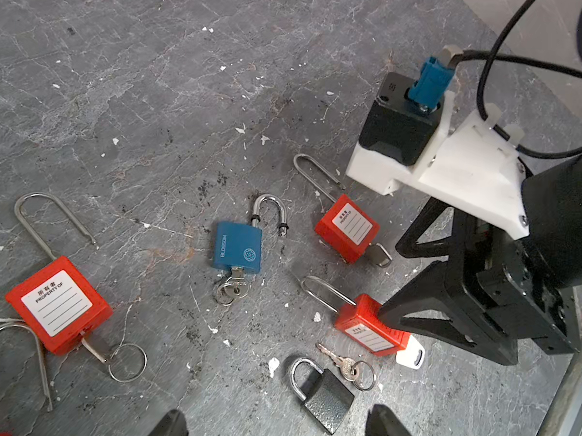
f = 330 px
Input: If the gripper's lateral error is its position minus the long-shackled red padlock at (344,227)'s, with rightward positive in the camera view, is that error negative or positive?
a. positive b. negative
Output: b. negative
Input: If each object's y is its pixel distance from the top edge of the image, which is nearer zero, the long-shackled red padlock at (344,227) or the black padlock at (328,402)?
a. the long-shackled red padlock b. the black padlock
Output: a. the long-shackled red padlock
